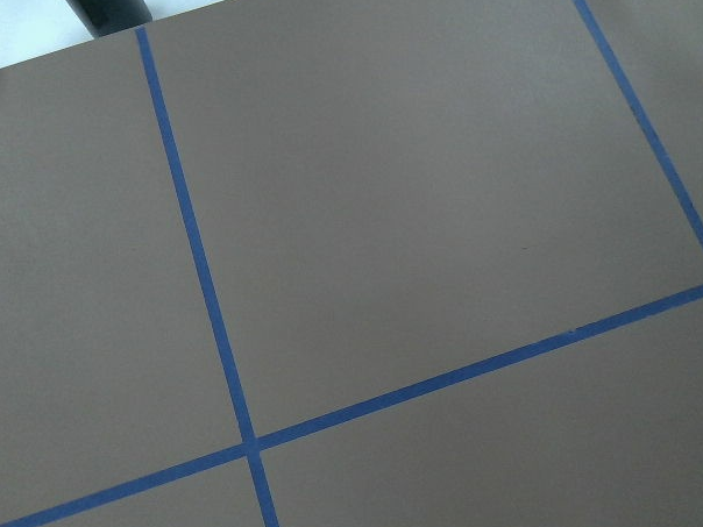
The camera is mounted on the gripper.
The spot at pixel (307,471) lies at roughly 40.7 cm from the camera.
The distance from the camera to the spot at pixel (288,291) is 44.3 cm.
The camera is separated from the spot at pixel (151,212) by 46.5 cm.
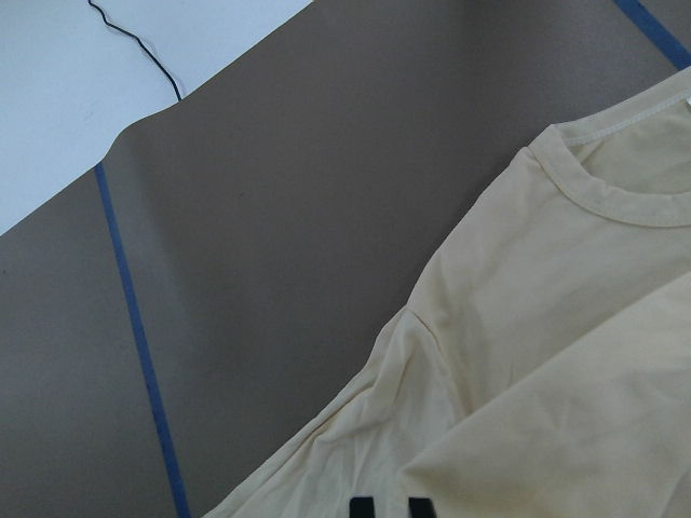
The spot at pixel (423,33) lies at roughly 34.8 cm from the camera.
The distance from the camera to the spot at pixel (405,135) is 33.3 cm.
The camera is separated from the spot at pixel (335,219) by 33.9 cm.
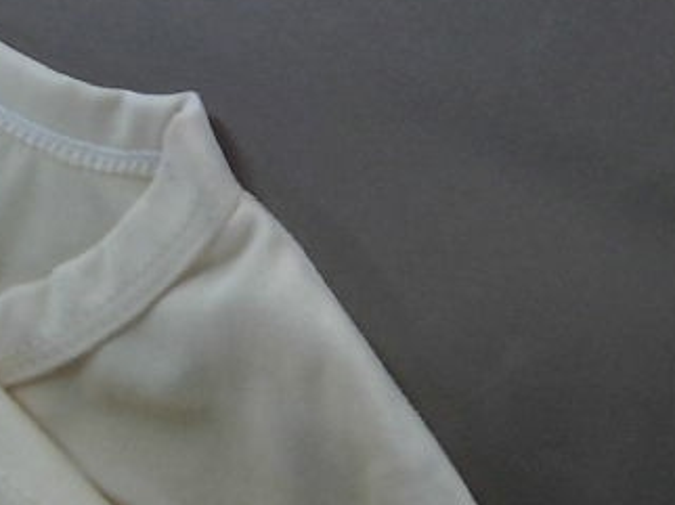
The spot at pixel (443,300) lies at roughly 17.0 cm from the camera.
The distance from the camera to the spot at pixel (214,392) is 17.5 cm.
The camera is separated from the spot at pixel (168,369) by 17.7 cm.
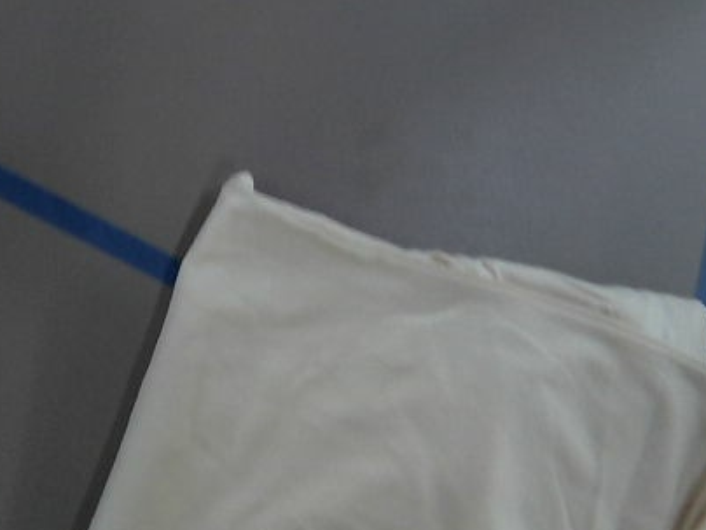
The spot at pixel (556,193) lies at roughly 36.2 cm from the camera.
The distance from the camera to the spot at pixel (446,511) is 30.5 cm.
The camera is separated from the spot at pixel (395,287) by 31.0 cm.
